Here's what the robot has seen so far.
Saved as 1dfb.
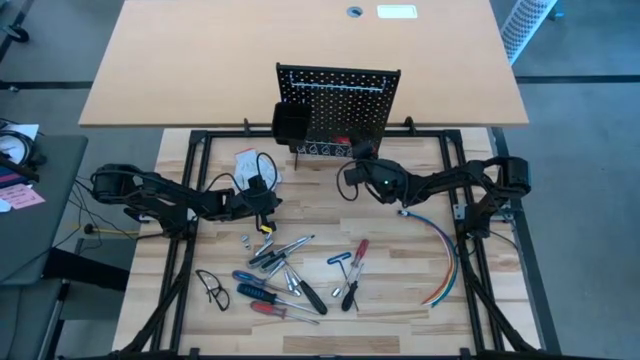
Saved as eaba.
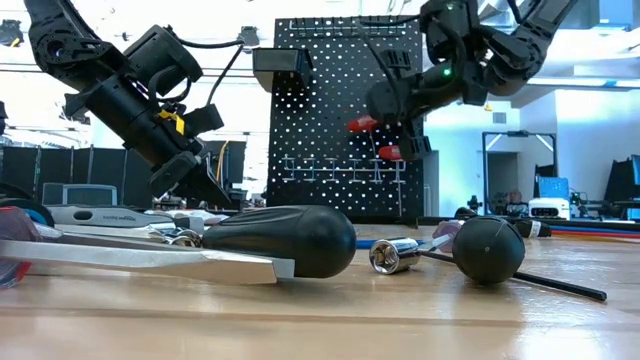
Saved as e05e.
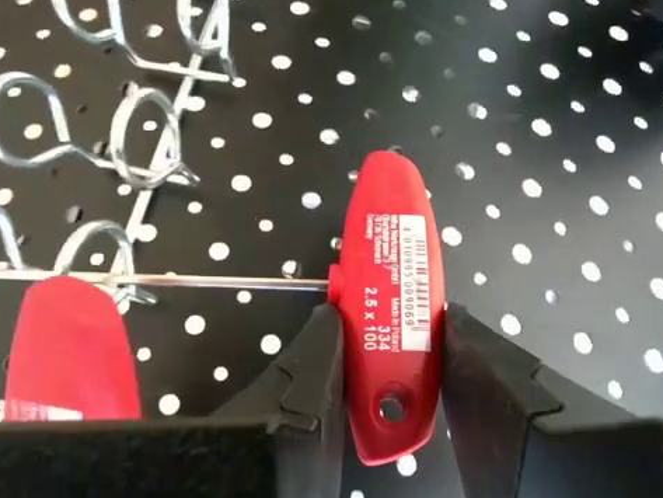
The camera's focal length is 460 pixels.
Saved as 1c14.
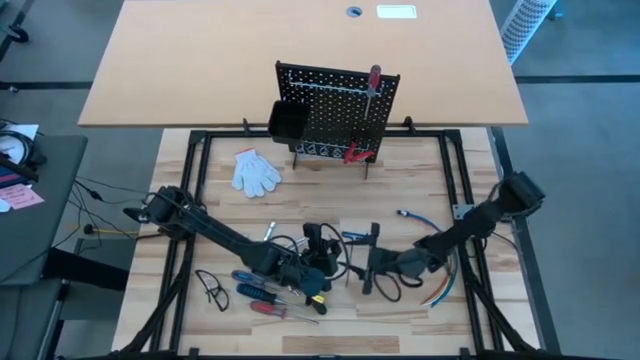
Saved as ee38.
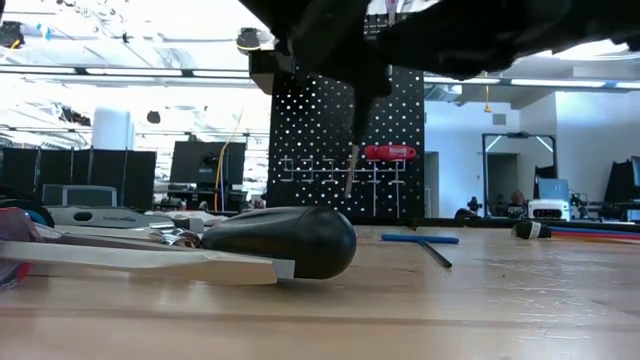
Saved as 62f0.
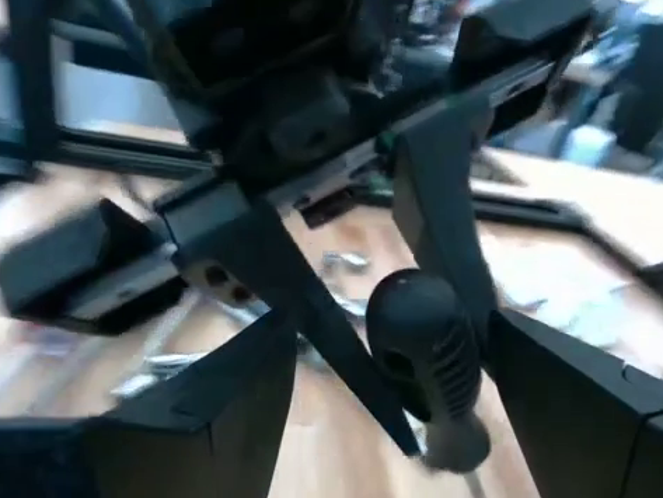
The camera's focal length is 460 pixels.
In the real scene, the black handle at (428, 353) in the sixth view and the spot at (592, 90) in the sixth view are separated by 3070 mm, point to point.
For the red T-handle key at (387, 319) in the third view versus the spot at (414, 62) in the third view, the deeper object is the spot at (414, 62) in the third view.
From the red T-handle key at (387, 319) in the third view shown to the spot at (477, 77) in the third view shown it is 124 mm.
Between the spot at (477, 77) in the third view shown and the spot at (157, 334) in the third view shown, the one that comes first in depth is the spot at (157, 334) in the third view shown.
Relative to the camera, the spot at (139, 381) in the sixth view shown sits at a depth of 270 mm.
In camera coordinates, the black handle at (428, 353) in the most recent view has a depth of 91 mm.
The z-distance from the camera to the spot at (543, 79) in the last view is 146 mm.
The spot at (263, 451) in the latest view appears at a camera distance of 81 mm.
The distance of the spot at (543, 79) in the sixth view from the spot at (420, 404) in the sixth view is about 112 mm.
